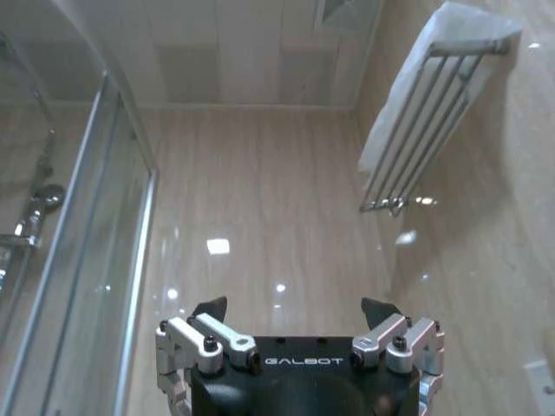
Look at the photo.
**Taking depth into account, what's the distance between the point at (413,152) and the point at (125,61)? Tell me briefly.**
Best guess: 1.34 meters.

**depth of the point at (413,152)
Tell me briefly.**
I'd say 0.90 meters.

**Can you tell me which is farther away, the point at (155,172) or the point at (276,102)? Tell me briefly.**
The point at (276,102) is the more distant one.

**Is the point at (125,61) less than 0.7 meters out from the lens?**
no

**how far is the point at (276,102) from the point at (155,172) in real life
Tell me briefly.**
Roughly 0.71 meters.

**What distance is the point at (400,184) from the camera at? Tell me briefly.**
Somewhere near 1.02 meters.

**Distance of the point at (355,97) from the lens? Tell me briefly.**
That's 1.63 meters.

**How far from the camera would you say the point at (423,181) is? Tell me briefly.**
The point at (423,181) sits about 1.02 meters away.

